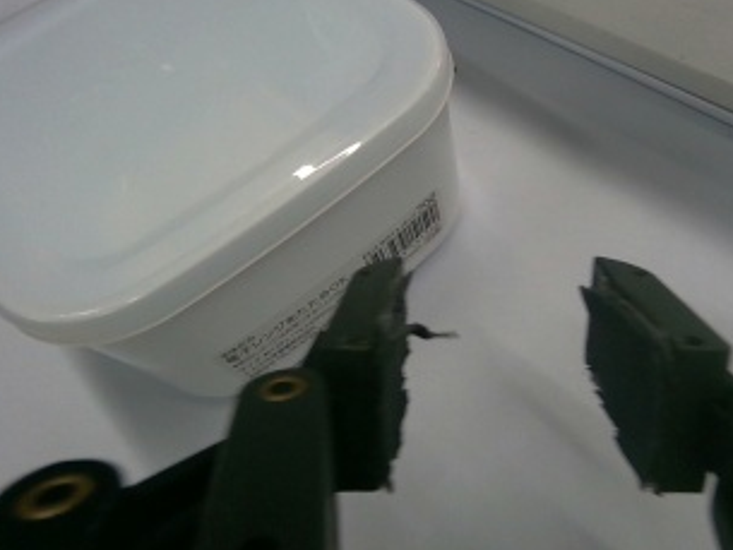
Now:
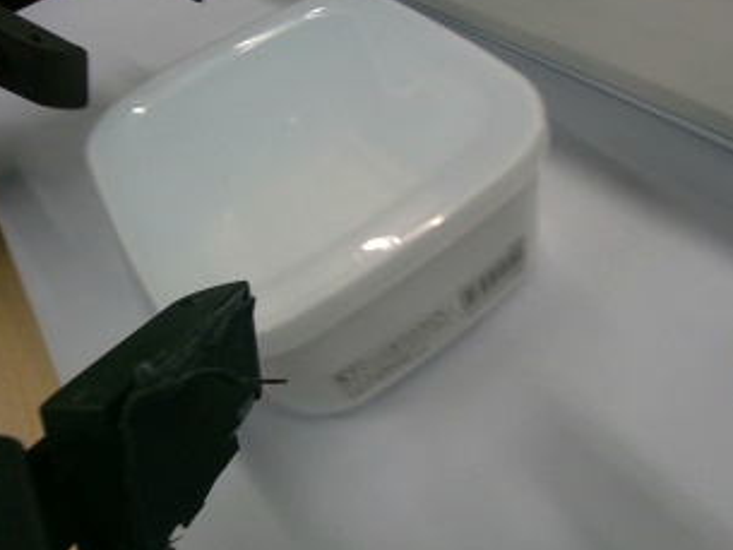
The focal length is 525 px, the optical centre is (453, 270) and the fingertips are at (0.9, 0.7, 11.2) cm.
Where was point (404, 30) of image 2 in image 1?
out of view
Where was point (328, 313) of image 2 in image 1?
[203, 280]
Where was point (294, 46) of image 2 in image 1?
out of view
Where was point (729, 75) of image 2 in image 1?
[668, 13]
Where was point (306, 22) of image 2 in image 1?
out of view
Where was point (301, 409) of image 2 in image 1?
[196, 392]
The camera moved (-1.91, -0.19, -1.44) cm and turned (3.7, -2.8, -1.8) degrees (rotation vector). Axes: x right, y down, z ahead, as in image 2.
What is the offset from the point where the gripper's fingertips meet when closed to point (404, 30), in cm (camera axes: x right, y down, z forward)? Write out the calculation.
In image 1: out of view, so can't triangulate
Estimated depth: about 16.3 cm
Right of the camera = (x - centre x) * depth / focal length = (404 - 453) * 16.3 / 525 = -1.5 cm
Down from the camera = (y - centre y) * depth / focal length = (30 - 270) * 16.3 / 525 = -7.5 cm
From the fingertips = (right, down, depth) - fingertips = (-1.5, -7.5, 16.3) - (0.9, 0.7, 11.2) = (-2.4, -8.2, 5.1) cm
Between the fingers? no
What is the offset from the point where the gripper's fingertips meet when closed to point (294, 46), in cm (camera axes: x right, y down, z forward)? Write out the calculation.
In image 1: out of view, so can't triangulate
Estimated depth: about 16.9 cm
Right of the camera = (x - centre x) * depth / focal length = (294 - 453) * 16.9 / 525 = -5.1 cm
Down from the camera = (y - centre y) * depth / focal length = (46 - 270) * 16.9 / 525 = -7.2 cm
From the fingertips = (right, down, depth) - fingertips = (-5.1, -7.2, 16.9) - (0.9, 0.7, 11.2) = (-6.0, -7.9, 5.7) cm
Between the fingers? no
